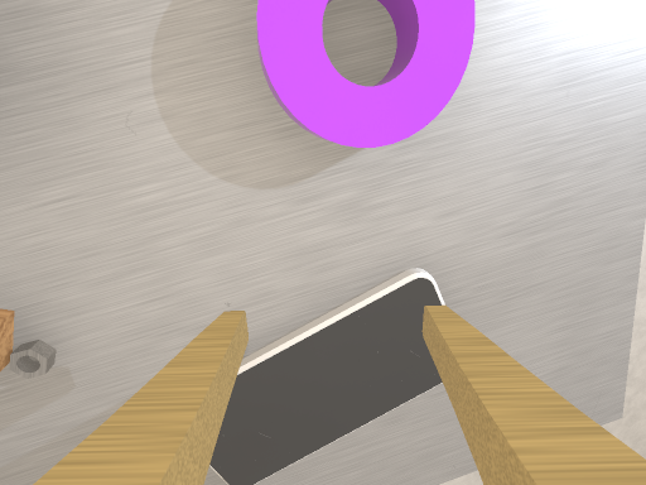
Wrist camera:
(1) Checking: how far is the surface at (15,392) from my camera right now in centimeters? Tell me briefly.
Solution: The camera is separated from the surface at (15,392) by 14.8 cm.
(2) Are the camera and the phone at (328,379) separated by more than 25 cm? True or false?
Solution: False.
(3) I need to know: is the surface at (525,257) nearer the camera than the surface at (327,147) is? True or false?
Solution: False.
(4) how far away is the surface at (393,57) from the camera in this shot
(Unit: centimeters) Tell me briefly.
Solution: From where the picture was taken, the surface at (393,57) is about 13.1 cm away.
